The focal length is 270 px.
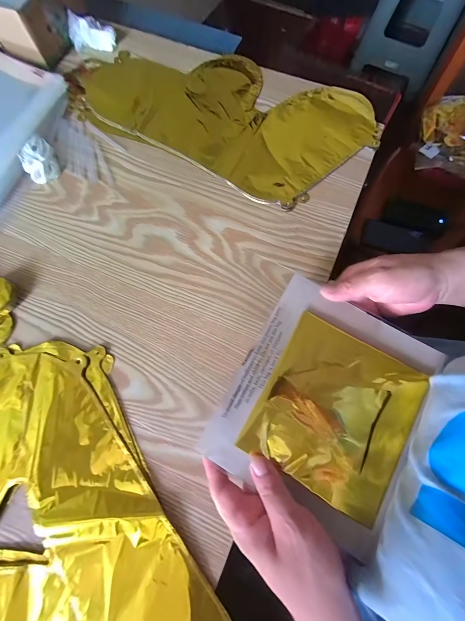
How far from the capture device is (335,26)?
4.632ft

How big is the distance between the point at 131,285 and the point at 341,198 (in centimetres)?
29.2

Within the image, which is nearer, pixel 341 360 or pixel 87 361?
pixel 341 360

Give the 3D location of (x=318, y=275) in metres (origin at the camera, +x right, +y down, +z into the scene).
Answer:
(0.104, -0.042, 0.329)

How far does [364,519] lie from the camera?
228 mm

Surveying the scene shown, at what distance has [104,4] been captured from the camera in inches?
18.40

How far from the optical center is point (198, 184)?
370 millimetres

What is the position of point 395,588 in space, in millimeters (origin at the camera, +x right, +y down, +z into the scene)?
(93, 158, 156)

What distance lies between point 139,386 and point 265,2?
229.5 cm

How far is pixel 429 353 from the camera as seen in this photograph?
264 millimetres

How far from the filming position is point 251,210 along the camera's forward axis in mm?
357

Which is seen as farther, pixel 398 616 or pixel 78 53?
pixel 78 53

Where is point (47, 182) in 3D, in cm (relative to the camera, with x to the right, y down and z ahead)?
(-25.4, -17.5, 37.4)

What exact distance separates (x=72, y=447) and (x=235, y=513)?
0.175 meters

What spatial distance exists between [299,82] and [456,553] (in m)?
0.550

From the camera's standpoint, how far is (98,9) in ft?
1.476

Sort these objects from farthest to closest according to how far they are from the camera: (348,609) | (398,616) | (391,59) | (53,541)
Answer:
(391,59), (53,541), (348,609), (398,616)

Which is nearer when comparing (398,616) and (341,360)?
(398,616)

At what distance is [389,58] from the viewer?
51.88 inches

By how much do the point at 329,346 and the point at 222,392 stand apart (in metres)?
0.122

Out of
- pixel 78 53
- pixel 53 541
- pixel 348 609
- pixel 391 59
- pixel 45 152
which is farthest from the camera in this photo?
pixel 391 59

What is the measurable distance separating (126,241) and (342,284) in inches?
10.36

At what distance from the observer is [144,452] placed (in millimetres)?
282
